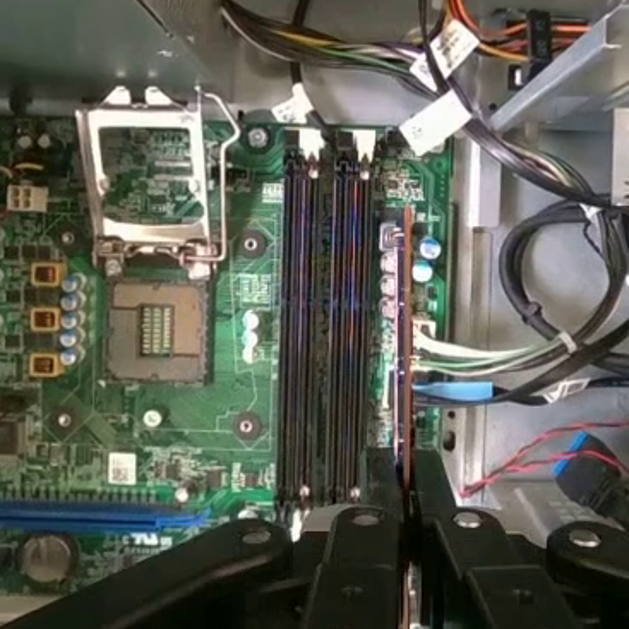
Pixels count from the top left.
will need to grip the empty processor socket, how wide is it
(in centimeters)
4.0 cm.
